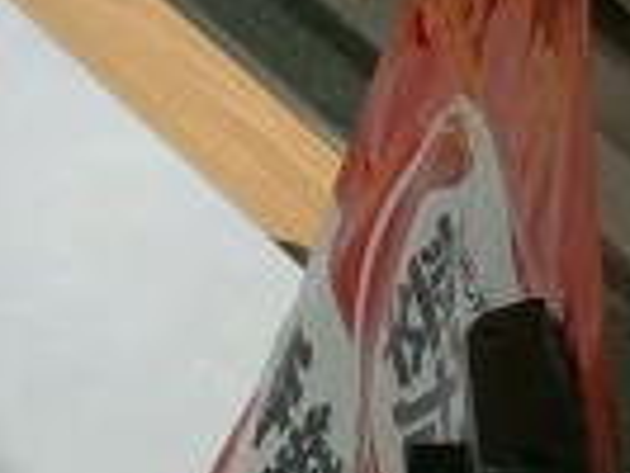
From the lens, the red packet at (461,262) is about 13 cm away.
The distance from the camera to the spot at (291,428) is 18 cm.
As far as I can tell, the spot at (149,215) is 44 cm from the camera.
From the lens, the spot at (433,295) is about 14 cm away.
The spot at (362,470) sits 16 cm from the camera.
From the viewpoint of this photo, the spot at (622,125) is 169 cm away.
The distance from the camera to the spot at (343,428) is 17 cm.
The depth at the spot at (310,413) is 18 cm.
